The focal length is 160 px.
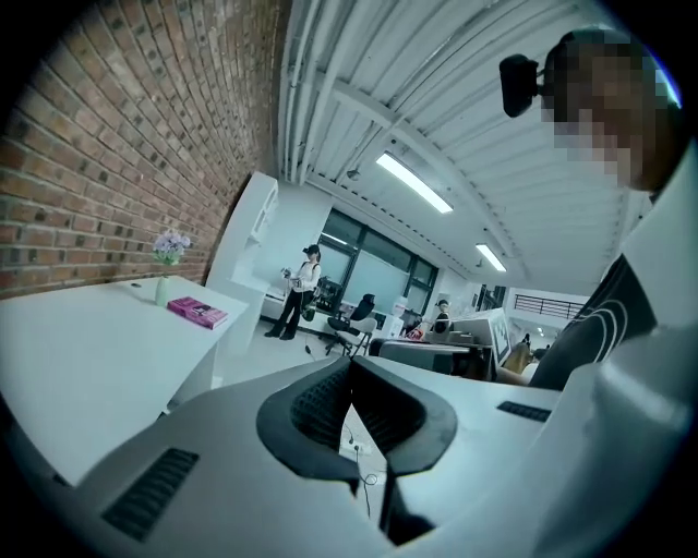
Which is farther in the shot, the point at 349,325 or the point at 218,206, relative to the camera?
the point at 349,325

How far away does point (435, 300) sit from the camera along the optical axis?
14.591 ft

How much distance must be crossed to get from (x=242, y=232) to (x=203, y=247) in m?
0.428

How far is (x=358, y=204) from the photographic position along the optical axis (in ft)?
10.936

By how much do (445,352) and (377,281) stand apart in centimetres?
398.6

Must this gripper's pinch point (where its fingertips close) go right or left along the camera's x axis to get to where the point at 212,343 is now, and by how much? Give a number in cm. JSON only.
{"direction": "left", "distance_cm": 52.2}

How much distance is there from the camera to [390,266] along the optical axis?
4.194 metres

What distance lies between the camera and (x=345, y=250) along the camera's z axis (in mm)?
3716

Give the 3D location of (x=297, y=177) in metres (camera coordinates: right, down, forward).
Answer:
(-0.937, -1.848, 2.690)

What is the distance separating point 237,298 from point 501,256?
4.863 m

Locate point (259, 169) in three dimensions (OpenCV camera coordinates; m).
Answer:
(-1.128, -1.369, 1.720)

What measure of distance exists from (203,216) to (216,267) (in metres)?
0.600

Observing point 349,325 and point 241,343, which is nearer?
point 241,343

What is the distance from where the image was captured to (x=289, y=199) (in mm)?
2910

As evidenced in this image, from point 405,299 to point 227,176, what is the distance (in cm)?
374.5

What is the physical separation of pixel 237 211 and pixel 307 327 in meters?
2.454

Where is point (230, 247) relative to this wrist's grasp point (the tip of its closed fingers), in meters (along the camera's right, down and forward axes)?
(-1.240, -0.362, 1.395)

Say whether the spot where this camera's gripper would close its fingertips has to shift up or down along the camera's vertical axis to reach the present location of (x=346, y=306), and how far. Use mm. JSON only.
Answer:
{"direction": "down", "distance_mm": 634}

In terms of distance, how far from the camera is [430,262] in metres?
4.519

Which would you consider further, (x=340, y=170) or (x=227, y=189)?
(x=340, y=170)

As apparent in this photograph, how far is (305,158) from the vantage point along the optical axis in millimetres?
2003

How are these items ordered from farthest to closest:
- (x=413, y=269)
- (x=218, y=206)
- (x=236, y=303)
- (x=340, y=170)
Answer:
(x=413, y=269) > (x=340, y=170) > (x=218, y=206) > (x=236, y=303)

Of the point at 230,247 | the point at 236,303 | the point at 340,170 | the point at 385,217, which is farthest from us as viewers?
the point at 385,217

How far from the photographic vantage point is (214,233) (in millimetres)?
1382

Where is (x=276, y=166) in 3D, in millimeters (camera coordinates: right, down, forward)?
(-1189, -1849, 2307)

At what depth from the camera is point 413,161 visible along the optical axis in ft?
6.224

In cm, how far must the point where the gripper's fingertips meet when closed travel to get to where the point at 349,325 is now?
276.1
